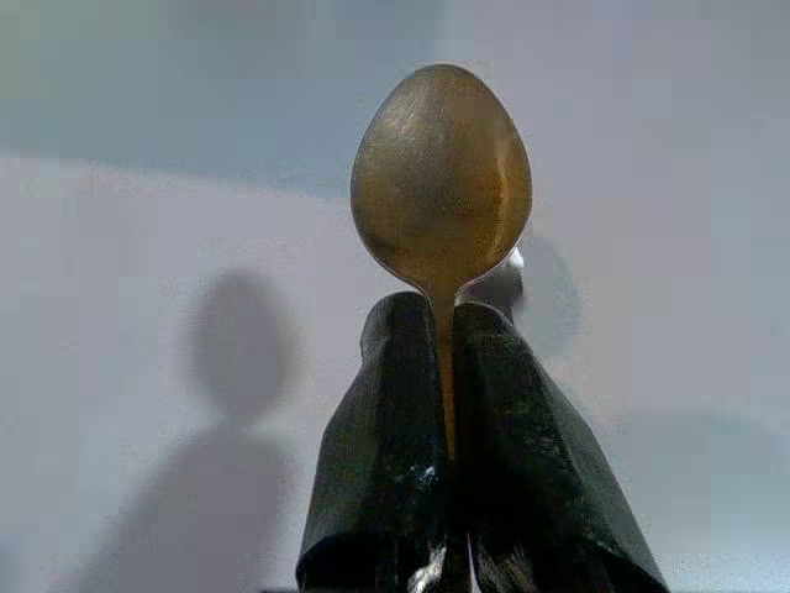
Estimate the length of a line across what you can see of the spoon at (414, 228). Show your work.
True size ≈ 3.7 cm
Endpoints: (351, 204), (500, 262)
Apparent size = sqrt((500 - 351)^2 + (262 - 204)^2) = 160 px
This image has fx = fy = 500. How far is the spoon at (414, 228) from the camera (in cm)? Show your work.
Distance = focal length * true size / apparent size = 500 * 3.7 / 160 = 11.6 cm
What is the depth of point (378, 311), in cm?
9.1
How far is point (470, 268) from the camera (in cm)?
11.0
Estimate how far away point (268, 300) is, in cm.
17.4
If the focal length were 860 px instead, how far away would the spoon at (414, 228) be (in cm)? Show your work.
Distance = focal length * true size / apparent size = 860 * 3.7 / 160 = 19.9 cm
